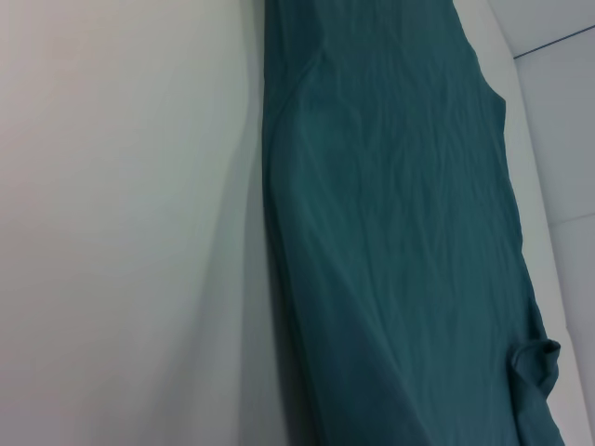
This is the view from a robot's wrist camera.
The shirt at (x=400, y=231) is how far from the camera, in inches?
Around 14.3 in.

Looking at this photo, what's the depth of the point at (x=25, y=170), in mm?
Around 149 mm.

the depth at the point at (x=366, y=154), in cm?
Around 35.0 cm.

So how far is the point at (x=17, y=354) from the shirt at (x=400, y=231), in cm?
Around 26.8 cm.

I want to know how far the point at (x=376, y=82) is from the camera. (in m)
Around 0.400 m.

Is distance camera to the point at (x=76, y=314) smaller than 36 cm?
Yes.

